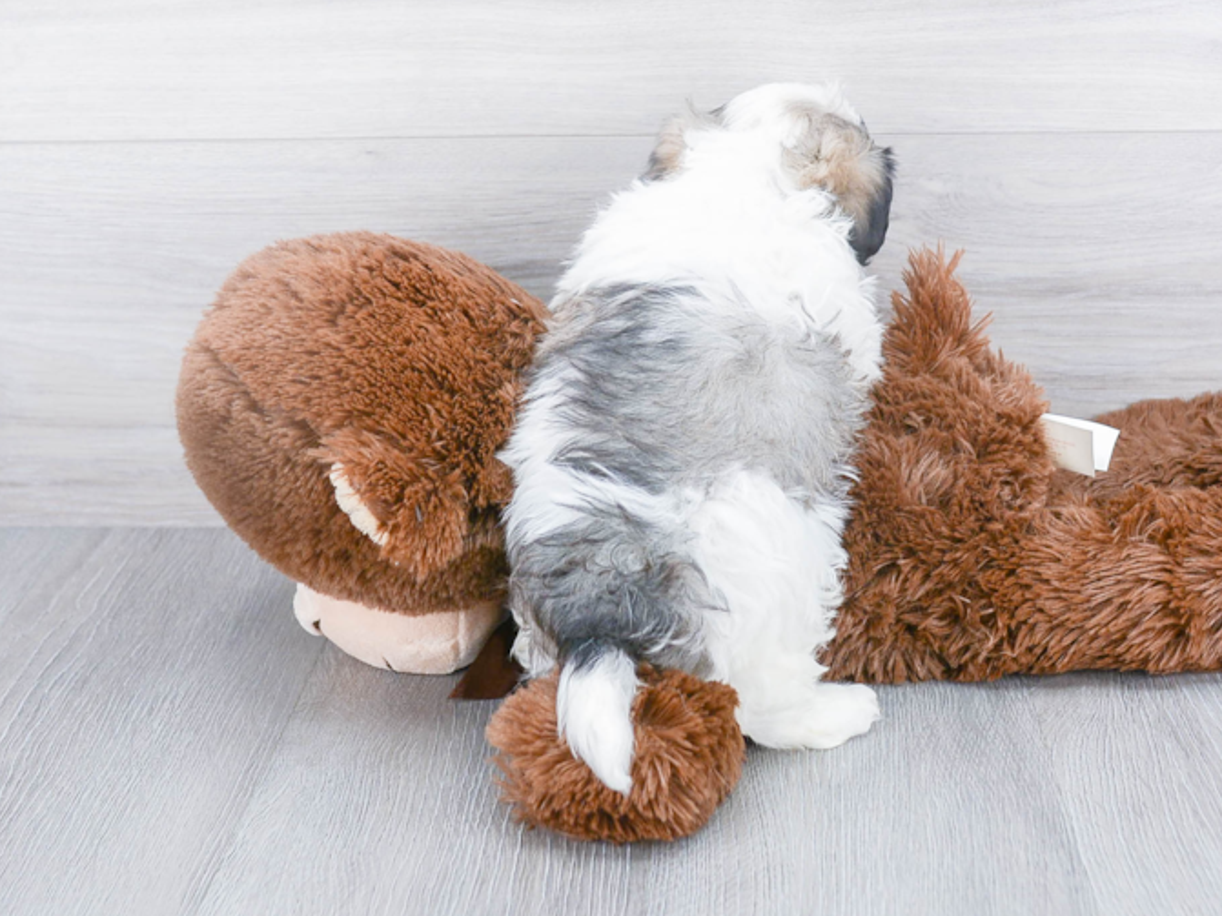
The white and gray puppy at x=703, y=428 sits 629 mm from the camera.
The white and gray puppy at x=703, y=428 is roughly 126 mm across.
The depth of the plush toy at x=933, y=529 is 700 mm.
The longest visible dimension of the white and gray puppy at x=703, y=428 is 276 mm.
